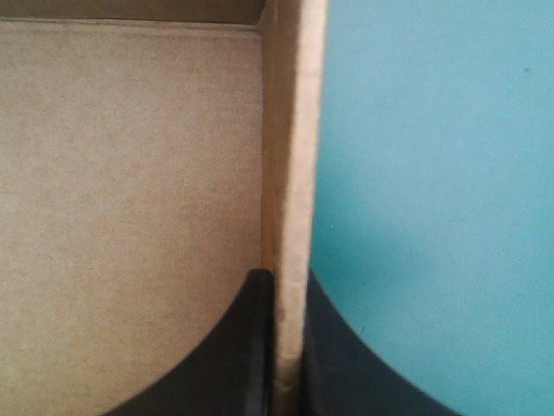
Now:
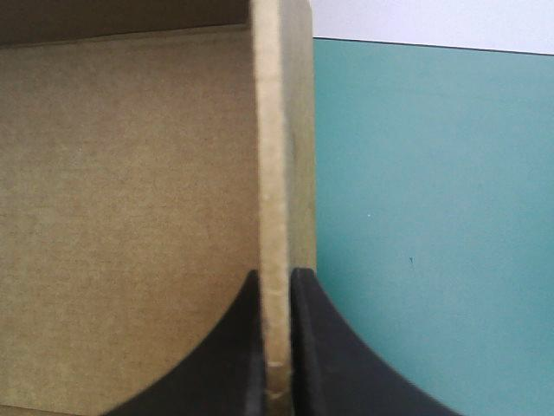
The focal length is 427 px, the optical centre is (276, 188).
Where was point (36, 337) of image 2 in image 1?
out of view
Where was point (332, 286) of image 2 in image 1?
[345, 110]
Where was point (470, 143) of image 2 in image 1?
out of view
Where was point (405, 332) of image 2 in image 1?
[478, 208]
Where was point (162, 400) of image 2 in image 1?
on the gripper
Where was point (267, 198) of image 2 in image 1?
moved
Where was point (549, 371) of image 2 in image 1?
out of view
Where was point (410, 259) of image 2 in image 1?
[515, 66]
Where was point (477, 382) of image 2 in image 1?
out of view
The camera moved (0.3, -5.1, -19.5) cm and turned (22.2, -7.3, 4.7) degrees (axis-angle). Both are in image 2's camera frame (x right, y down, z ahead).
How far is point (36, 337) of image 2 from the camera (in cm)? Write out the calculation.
Same point in image 1: out of view, so can't triangulate
Estimated depth: about 17.9 cm
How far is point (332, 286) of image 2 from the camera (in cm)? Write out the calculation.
Same point in image 1: (345, 110)
Lens distortion: small
Corrected for the turn = (345, 110) rotated by (-22.2, 7.3, -4.7) degrees = (403, 270)
Shift in x = 403 - 332 = 71 px
Pixels from centre = 403 - 276 = 127 px
Depth = (focal length * move right - pixels from centre * move ahead) / shift = (427 * 0.3 - 127 * (-19.5)) / 71 = (128.1 - (-2476.5)) / 71 = 2604.6 / 71 = 36.7 cm
